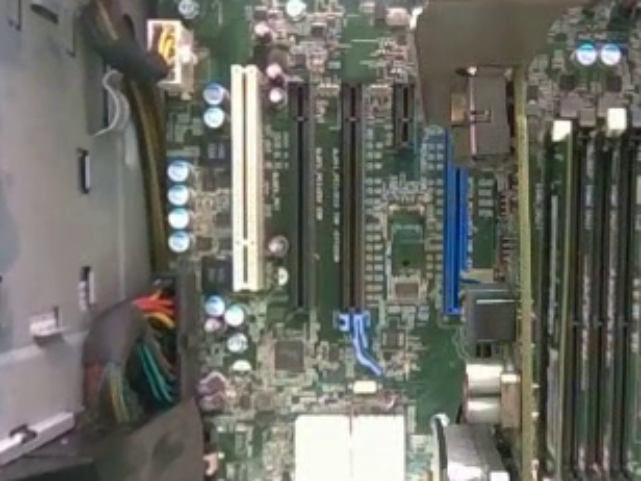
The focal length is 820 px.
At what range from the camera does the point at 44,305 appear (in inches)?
9.99

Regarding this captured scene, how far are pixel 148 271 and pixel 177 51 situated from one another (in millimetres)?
86

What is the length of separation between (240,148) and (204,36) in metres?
0.049

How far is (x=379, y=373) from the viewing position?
1.083ft

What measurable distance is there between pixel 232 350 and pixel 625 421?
16.3 centimetres

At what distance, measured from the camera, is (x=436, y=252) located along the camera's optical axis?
329 millimetres

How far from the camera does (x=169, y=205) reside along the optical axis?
33.6 centimetres

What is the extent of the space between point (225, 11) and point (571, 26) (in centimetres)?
13.6

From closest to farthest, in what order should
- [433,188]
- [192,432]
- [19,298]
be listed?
[19,298] < [192,432] < [433,188]

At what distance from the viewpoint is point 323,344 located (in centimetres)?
33.3

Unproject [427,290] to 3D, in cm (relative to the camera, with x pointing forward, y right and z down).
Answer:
(32.9, 4.3, 2.0)

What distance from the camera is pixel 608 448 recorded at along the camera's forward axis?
0.317 metres

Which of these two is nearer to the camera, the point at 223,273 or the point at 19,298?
the point at 19,298

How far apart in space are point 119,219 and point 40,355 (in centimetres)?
7.8

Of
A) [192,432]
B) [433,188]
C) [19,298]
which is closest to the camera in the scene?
[19,298]

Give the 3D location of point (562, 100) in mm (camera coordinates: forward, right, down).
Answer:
(319, 96, -55)

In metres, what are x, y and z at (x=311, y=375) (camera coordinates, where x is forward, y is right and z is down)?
(0.334, -0.003, 0.055)

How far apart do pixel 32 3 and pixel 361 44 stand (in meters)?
0.127

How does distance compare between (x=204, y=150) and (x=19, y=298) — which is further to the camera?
(x=204, y=150)

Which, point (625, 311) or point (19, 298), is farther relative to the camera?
point (625, 311)

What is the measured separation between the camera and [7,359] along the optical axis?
0.756 ft

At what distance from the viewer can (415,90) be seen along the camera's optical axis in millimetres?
328

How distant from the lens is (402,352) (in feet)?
1.082
